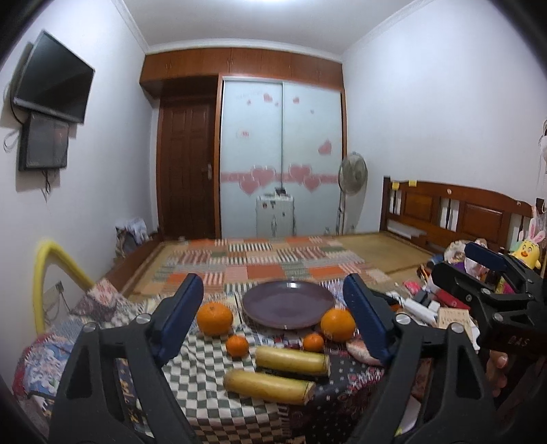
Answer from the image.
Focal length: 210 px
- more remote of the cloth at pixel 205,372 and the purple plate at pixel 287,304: purple plate
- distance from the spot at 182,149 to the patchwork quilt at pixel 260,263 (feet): 7.4
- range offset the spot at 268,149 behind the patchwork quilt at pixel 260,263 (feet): 3.7
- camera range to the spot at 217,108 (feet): 6.6
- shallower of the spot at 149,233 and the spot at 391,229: spot at 391,229
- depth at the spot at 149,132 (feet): 7.8
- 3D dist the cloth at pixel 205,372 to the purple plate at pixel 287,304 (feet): 0.8
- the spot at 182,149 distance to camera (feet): 8.5
